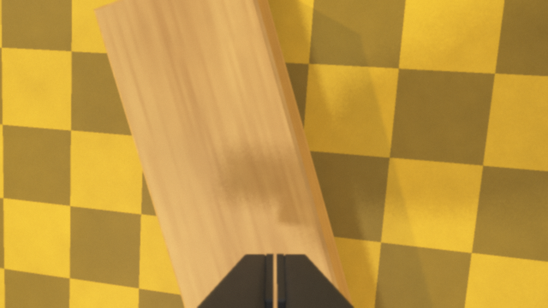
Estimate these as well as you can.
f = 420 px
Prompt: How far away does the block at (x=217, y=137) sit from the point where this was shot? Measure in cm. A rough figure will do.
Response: 15cm

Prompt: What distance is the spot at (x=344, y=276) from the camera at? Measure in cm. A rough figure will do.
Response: 18cm

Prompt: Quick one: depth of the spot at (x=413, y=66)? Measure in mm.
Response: 167mm

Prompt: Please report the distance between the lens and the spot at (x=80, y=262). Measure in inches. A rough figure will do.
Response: 8in

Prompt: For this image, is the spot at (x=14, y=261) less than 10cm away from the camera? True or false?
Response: False

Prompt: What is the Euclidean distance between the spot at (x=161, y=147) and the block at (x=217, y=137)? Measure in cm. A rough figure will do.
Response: 2cm

